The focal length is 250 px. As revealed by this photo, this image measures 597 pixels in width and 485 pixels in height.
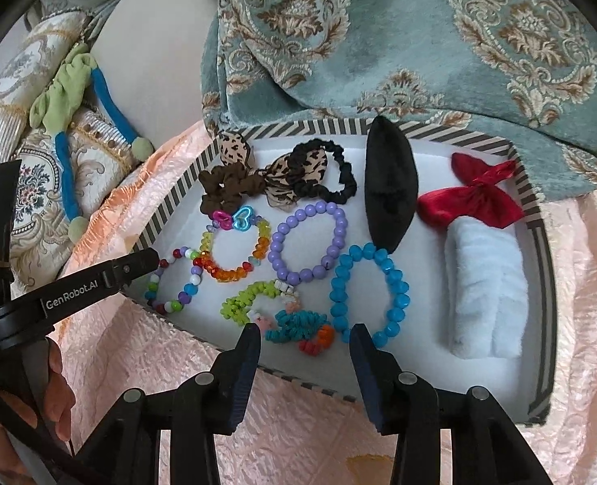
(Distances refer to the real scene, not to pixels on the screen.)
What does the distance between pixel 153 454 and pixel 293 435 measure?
0.304 ft

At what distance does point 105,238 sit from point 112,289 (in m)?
0.309

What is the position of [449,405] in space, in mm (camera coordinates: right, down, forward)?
(50, 53, 59)

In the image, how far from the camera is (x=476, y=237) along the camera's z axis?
11.3cm

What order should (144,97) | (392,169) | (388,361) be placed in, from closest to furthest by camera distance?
1. (388,361)
2. (392,169)
3. (144,97)

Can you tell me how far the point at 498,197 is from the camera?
0.443 feet

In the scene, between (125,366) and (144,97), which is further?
(144,97)

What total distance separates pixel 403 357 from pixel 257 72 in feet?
1.189

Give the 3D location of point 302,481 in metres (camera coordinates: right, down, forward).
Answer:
(0.002, 0.132, 0.092)

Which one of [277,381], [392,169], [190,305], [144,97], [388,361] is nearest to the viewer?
[388,361]

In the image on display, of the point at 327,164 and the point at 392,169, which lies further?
the point at 327,164

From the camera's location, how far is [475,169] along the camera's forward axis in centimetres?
17.1

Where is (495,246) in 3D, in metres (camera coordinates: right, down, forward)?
(0.108, -0.001, 0.107)

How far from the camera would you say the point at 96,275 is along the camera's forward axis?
9.8cm

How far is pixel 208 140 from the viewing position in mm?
380

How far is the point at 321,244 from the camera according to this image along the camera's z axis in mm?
187

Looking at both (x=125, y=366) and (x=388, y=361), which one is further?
(x=125, y=366)

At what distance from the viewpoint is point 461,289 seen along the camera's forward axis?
0.111m

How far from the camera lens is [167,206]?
241 millimetres

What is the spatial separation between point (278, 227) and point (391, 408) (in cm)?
16.1

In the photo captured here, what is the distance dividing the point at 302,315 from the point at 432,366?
86 mm

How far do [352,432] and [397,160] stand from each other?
178 millimetres

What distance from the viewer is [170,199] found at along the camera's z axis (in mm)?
245
